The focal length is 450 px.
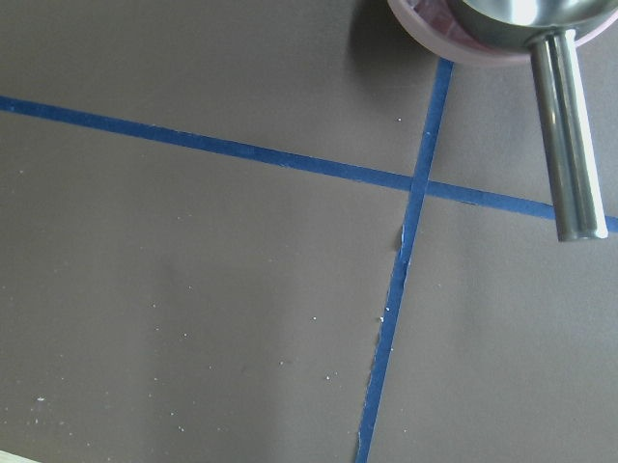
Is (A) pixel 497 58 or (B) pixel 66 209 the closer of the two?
(A) pixel 497 58

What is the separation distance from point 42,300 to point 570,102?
0.34 m

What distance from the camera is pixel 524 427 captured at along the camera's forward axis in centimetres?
31.0

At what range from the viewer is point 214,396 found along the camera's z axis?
316mm

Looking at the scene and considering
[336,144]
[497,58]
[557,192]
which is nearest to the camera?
[557,192]

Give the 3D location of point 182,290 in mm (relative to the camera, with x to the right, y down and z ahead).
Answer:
(-90, 43, 313)

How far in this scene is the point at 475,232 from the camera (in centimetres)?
30.6

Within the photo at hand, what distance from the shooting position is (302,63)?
304 millimetres

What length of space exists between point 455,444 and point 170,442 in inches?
7.92

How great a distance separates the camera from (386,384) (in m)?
0.31

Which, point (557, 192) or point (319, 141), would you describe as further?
point (319, 141)

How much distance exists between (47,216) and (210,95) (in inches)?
5.62

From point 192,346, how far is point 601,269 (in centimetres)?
28.7

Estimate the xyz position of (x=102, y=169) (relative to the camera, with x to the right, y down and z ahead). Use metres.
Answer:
(-0.144, -0.042, 0.311)

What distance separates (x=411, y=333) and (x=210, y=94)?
0.22 m

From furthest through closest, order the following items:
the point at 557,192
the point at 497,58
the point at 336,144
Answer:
the point at 336,144, the point at 497,58, the point at 557,192

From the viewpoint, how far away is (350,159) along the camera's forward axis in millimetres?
306

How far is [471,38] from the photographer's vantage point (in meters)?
0.23

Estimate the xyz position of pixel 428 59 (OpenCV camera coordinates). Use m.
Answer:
(0.080, -0.115, 0.301)

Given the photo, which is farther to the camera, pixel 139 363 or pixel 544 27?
pixel 139 363

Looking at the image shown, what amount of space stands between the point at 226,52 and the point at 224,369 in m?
0.22

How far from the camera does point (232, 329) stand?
1.028 ft

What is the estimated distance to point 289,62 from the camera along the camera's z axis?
0.30 meters
